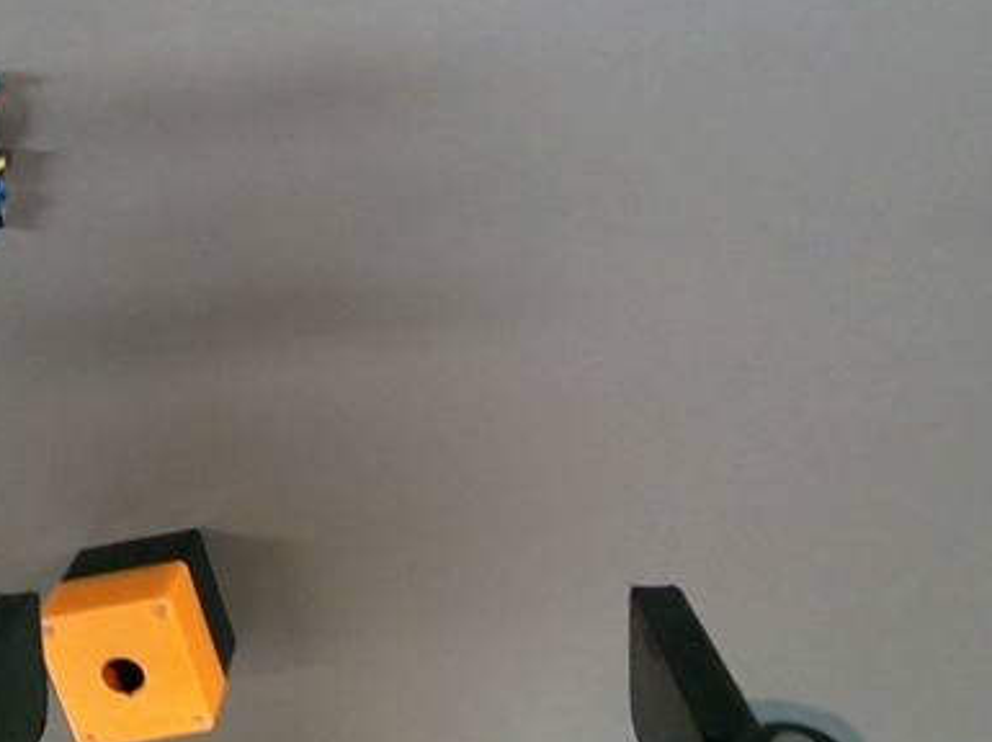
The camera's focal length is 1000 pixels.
### How much lateral travel brings the tool tip in line with the orange box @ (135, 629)? Roughly is fine.
Left: 116 mm.

### What's the remaining forward stroke to the orange box? Roughly is fine.
Approx. 302 mm.

